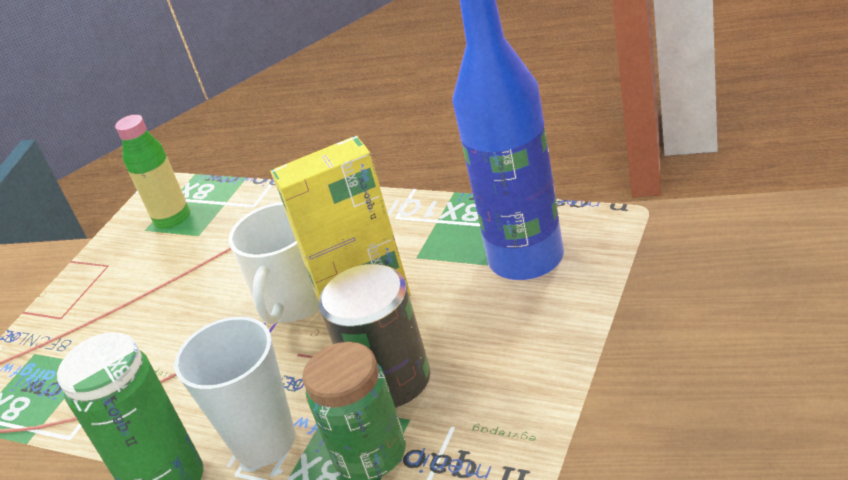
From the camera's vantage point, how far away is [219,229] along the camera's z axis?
113.4 cm

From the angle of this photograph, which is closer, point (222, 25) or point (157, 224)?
point (157, 224)

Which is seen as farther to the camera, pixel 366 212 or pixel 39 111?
pixel 39 111

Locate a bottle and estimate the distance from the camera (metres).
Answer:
(152, 174), 1.113 metres

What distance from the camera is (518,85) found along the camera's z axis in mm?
846

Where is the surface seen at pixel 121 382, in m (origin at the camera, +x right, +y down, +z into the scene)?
(-0.225, 0.106, 0.745)

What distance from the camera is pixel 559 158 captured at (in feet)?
9.00

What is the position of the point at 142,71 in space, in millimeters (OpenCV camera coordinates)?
(-919, -550, 3262)

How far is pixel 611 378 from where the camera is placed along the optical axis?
0.84 meters

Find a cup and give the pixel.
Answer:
[244,399]

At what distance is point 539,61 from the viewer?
3184 mm

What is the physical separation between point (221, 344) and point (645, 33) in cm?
165.3

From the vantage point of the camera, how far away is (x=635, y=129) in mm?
2409

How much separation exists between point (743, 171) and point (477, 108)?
6.068 feet

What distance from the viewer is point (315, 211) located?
2.893ft

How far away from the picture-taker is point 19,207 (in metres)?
2.54

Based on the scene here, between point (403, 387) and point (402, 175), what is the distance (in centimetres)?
201.5

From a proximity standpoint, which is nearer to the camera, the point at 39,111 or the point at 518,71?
the point at 518,71

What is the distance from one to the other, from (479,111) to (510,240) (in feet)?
0.46
